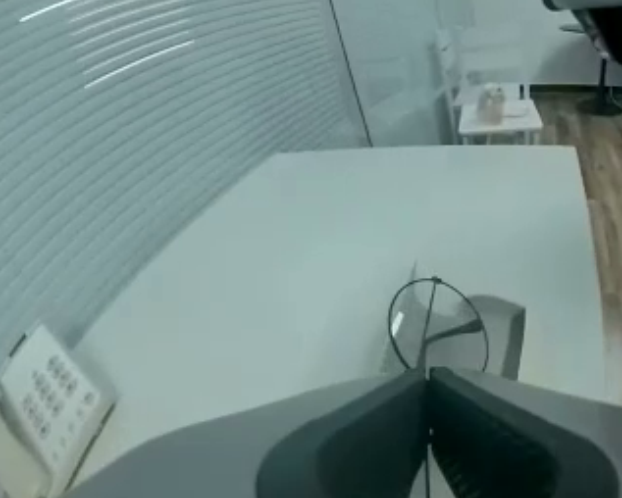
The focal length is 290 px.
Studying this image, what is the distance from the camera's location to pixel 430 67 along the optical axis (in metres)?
1.34

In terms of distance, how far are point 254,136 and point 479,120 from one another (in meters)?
1.05

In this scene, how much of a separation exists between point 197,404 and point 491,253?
298 millimetres

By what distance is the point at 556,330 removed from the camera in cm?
15.6

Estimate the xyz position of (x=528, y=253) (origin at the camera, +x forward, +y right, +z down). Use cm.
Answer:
(21.1, 18.9, 0.6)

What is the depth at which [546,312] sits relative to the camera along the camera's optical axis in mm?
168

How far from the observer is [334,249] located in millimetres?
335

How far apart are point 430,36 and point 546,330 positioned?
1.74m

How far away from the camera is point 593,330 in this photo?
0.14m

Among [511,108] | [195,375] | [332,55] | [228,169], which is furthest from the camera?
[511,108]

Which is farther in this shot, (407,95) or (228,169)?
(407,95)

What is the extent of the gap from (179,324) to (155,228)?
0.24 meters

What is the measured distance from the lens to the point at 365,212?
0.36 meters

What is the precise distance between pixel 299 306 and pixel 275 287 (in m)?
0.05

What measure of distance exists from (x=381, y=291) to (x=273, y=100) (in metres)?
0.59

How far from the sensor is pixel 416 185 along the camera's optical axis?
365 millimetres

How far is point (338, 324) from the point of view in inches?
10.08

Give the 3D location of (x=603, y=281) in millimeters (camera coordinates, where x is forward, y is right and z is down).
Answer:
(750, 1083, 147)

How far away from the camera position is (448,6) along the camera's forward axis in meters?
1.45

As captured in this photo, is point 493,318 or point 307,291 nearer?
point 493,318

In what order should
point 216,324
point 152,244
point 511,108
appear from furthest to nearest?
point 511,108, point 152,244, point 216,324

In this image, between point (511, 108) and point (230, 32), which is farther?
point (511, 108)

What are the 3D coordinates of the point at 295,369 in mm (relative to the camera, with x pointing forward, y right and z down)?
(242, -16, 97)
